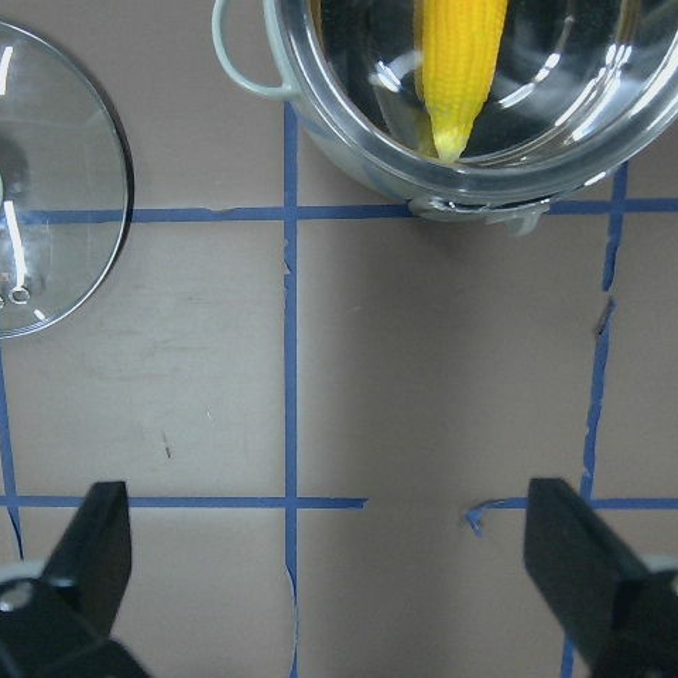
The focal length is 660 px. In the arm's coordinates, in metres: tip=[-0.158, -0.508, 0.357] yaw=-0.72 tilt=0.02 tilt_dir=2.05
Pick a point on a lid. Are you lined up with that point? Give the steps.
Lid: pixel (55, 156)
Spot straight below the gripper: (314, 295)
Offset right in the image ~ -0.194 m
Offset up in the image ~ 0.108 m
Image right, in the arm's axes = (cos(yaw), sin(yaw)) = (cos(-0.72), sin(-0.72)) = (0.752, -0.659)
Image up, in the arm's axes = (-sin(yaw), cos(yaw)) = (0.659, 0.752)
Move = offset right * image right + offset up * image up = -0.194 * (0.752, -0.659) + 0.108 * (0.659, 0.752) = (-0.075, 0.209) m
Target = tip + move = (-0.158, -0.508) + (-0.075, 0.209) = (-0.233, -0.299) m
Distance to move = sqrt((-0.075)**2 + 0.209**2) = 0.222 m
Lined up (within 0.02 m)? 0.222 >= 0.02, so no
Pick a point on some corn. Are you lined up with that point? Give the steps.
Corn: pixel (458, 64)
Spot straight below the gripper: (314, 295)
Offset right in the image ~ 0.083 m
Offset up in the image ~ 0.148 m
Image right, in the arm's axes = (cos(yaw), sin(yaw)) = (cos(-0.72), sin(-0.72)) = (0.752, -0.659)
Image up, in the arm's axes = (-sin(yaw), cos(yaw)) = (0.659, 0.752)
Move = offset right * image right + offset up * image up = 0.083 * (0.752, -0.659) + 0.148 * (0.659, 0.752) = (0.160, 0.057) m
Target = tip + move = (-0.158, -0.508) + (0.160, 0.057) = (0.002, -0.451) m
Distance to move = sqrt(0.160**2 + 0.057**2) = 0.170 m
Lined up (within 0.02 m)? 0.170 >= 0.02, so no
